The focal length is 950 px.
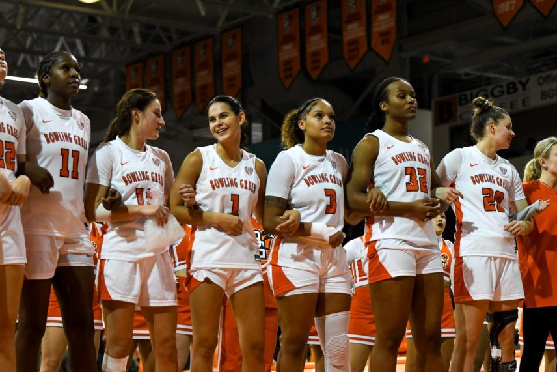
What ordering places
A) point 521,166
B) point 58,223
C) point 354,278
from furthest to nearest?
1. point 521,166
2. point 354,278
3. point 58,223

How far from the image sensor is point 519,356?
857cm

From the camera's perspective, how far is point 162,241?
4.85 metres

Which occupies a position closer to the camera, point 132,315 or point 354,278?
point 132,315

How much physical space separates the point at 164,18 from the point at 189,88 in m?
1.41

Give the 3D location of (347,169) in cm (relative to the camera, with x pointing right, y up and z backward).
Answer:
(40, 10, -554)

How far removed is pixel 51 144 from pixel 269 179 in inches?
48.3

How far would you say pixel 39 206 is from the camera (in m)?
4.63

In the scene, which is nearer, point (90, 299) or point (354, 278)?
point (90, 299)

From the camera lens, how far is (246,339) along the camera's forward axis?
4974mm

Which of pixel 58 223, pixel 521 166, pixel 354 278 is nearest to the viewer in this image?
pixel 58 223

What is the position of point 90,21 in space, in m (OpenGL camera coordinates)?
(-3.94, 3.44, -19.82)

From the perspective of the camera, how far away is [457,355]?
5584 mm

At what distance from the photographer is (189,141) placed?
70.4ft

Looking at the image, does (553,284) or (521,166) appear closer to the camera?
(553,284)

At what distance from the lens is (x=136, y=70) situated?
63.7 ft

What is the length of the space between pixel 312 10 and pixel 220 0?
1806mm

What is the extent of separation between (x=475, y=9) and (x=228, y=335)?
39.3 feet

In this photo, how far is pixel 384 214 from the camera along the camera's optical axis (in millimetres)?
5189

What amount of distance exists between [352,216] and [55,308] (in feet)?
6.83

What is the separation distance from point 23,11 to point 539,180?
13.1 meters

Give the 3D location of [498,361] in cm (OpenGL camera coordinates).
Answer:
(126, -101, -548)

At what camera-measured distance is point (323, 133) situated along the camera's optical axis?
531 centimetres
